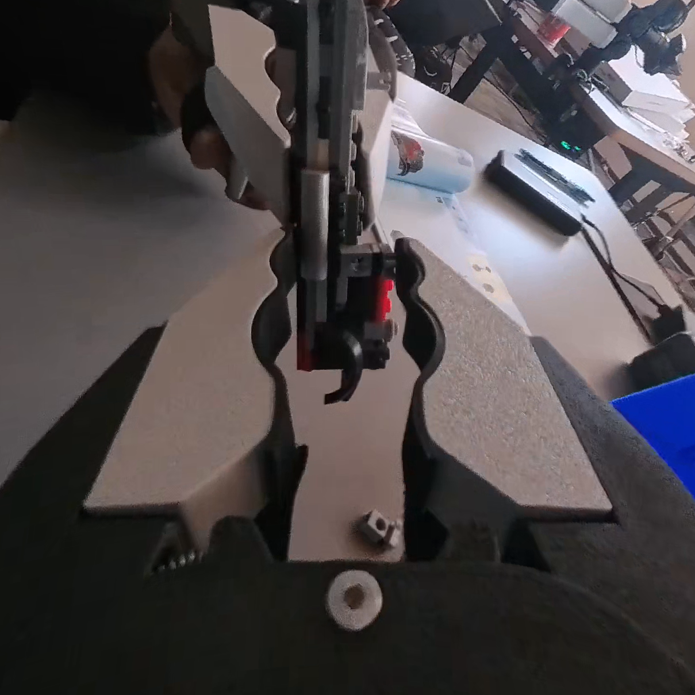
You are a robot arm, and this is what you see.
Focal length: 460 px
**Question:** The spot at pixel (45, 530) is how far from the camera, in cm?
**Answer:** 6.4cm.

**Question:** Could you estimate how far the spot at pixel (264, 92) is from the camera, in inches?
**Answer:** 6.0in.

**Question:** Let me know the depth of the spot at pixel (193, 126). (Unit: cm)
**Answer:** 18.3cm.

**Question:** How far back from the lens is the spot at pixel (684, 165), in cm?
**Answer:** 124.9cm.

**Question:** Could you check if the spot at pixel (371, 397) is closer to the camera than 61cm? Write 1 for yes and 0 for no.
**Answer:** 1

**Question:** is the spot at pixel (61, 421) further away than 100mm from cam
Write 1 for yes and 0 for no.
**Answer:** 0

